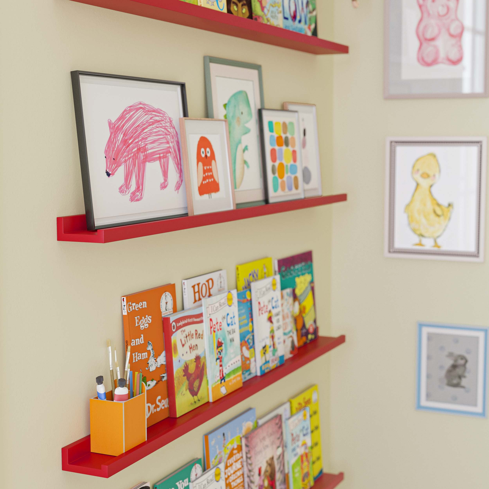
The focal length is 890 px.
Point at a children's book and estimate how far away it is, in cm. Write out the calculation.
Pixel: (148, 343)
Edges: (146, 290), (153, 423)
Size in the image = √((153 - 146)² + (423 - 290)²) = 133 px
Actual size ≈ 22.5 cm
Distance = focal length · actual size / size in the image = 890 · 22.5 / 133 = 150.6 cm
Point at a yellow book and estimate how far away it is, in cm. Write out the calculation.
Pixel: (314, 424)
Edges: (305, 390), (319, 476)
Size in the image = √((319 - 305)² + (476 - 390)²) = 87 px
Actual size ≈ 20.8 cm
Distance = focal length · actual size / size in the image = 890 · 20.8 / 87 = 212.8 cm
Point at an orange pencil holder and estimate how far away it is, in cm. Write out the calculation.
Pixel: (117, 424)
Edges: (90, 450), (146, 395)
Size in the image = √((146 - 90)² + (450 - 395)²) = 78 px
Actual size ≈ 12.1 cm
Distance = focal length · actual size / size in the image = 890 · 12.1 / 78 = 138.1 cm
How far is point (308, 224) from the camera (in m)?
2.109
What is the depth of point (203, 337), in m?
1.626
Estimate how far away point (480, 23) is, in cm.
202.1
